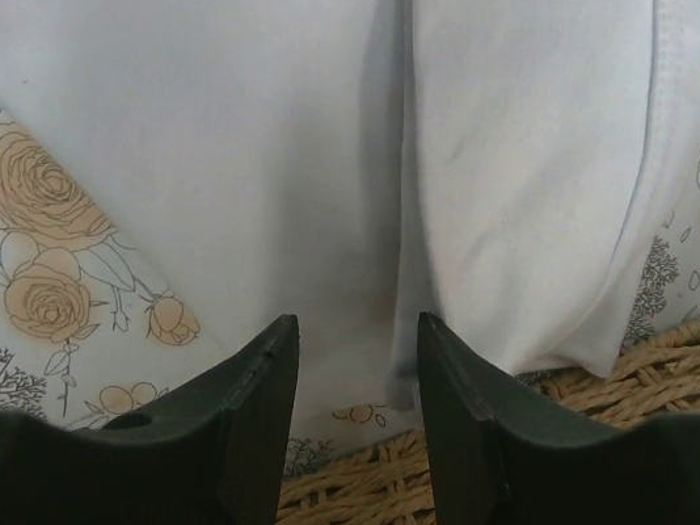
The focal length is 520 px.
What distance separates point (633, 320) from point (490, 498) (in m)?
0.17

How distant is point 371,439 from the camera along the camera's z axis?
8.28 inches

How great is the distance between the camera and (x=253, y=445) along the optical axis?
87 millimetres

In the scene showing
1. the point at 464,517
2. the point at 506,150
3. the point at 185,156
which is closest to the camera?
the point at 464,517

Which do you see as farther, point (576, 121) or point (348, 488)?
point (348, 488)

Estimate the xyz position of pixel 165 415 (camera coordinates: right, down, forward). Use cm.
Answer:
(-2.7, 2.3, 7.7)

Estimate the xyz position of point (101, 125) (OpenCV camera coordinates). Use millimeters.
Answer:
(-73, -40, 151)

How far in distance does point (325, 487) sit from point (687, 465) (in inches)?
7.28

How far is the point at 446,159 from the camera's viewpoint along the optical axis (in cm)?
13.4

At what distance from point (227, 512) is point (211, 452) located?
13mm

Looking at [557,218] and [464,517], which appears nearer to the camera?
[464,517]

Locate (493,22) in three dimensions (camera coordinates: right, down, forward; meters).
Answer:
(0.039, -0.066, 0.139)

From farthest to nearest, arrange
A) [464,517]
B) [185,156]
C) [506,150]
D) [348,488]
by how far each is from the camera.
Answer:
[348,488] > [185,156] > [506,150] > [464,517]

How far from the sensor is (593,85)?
137 mm

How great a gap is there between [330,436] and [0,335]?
0.404 feet

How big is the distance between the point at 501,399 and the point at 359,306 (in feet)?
0.34

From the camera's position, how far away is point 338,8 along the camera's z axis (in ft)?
0.48

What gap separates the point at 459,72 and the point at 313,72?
44mm

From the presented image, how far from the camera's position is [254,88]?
15.2cm

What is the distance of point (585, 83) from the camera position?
137 mm

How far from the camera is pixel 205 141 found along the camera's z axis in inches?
6.16

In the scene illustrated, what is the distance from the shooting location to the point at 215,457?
0.07m
